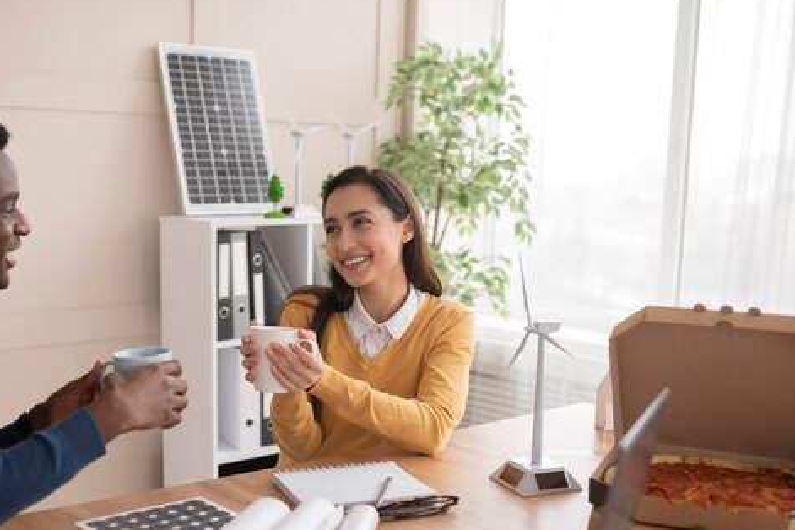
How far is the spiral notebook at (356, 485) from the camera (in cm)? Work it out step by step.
Opposite edges: (274, 475), (438, 494)
Physical span: about 27.4 cm
Span in the image = sqrt((438 - 274)^2 + (494 - 475)^2) = 165 px
Focal length: about 920 px
Distance from the camera = focal length * physical span / span in the image = 920 * 27.4 / 165 = 152.8 cm
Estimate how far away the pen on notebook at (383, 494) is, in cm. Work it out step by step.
Opposite edges: (390, 475), (375, 508)
Physical span: about 5.6 cm
Span in the image = sqrt((390 - 375)^2 + (508 - 475)^2) = 36 px
Distance from the camera = focal length * physical span / span in the image = 920 * 5.6 / 36 = 143.1 cm
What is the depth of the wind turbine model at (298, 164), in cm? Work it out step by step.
Opposite edges: (307, 125), (300, 217)
Physical span: about 33.2 cm
Span in the image = sqrt((307 - 300)^2 + (217 - 125)^2) = 92 px
Distance from the camera = focal length * physical span / span in the image = 920 * 33.2 / 92 = 332.0 cm
